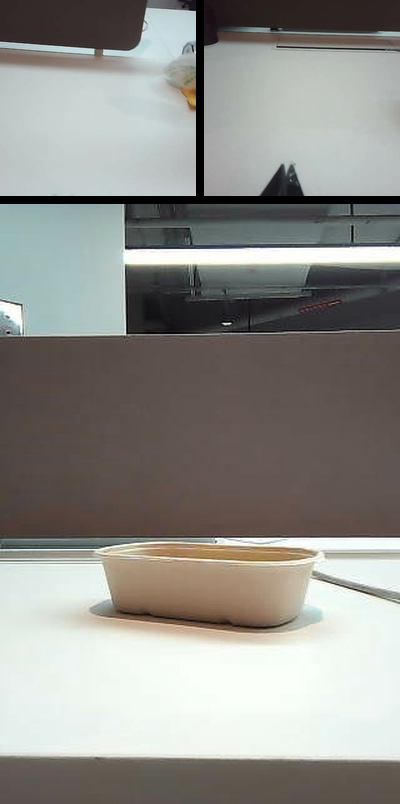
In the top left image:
1. What distance separates the surface at (145, 63) from the camera? Round it.
~0.67 m
2. How much distance lies between the surface at (184, 23) and the surface at (189, 150), point to point? Round it.
~0.79 m
3. Which is nearer to us in this shot, the surface at (117, 117) or the surface at (43, 64)?
The surface at (117, 117)
4. What's the depth to the surface at (52, 10)? Round it.
~0.63 m
5. How far away does the surface at (189, 150) sit from the point where this was shot? Round it.
~0.39 m
